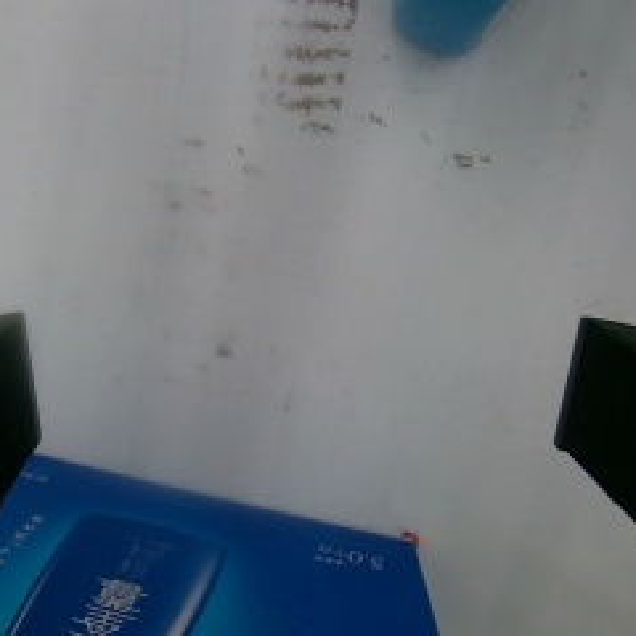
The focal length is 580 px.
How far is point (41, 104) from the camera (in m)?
0.284
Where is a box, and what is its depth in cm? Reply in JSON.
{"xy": [120, 555], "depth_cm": 23.8}
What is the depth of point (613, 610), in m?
0.284
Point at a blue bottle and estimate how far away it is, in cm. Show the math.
Pixel: (435, 33)
Opposite edges: (398, 27), (486, 27)
Size in the image = 486 - 398 = 88 px
Real size ~ 3.8 cm
Distance from the camera = focal length * real size / size in the image = 580 * 3.8 / 88 = 25.0 cm
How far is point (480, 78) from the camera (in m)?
0.255
